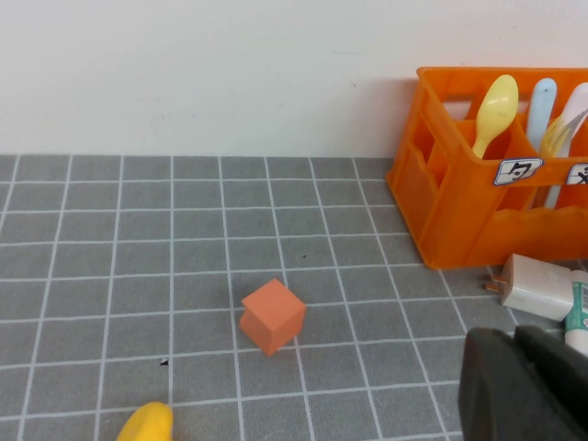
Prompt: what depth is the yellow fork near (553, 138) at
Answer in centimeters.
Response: Maybe 48.9 centimeters.

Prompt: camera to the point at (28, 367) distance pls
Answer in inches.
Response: 16.6 inches or so.

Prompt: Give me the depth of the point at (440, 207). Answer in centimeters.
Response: I'd estimate 49.4 centimeters.

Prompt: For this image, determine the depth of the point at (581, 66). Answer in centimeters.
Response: Somewhere near 59.0 centimeters.

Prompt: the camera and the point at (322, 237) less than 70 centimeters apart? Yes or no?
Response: yes

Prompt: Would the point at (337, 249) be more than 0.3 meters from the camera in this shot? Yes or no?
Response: yes

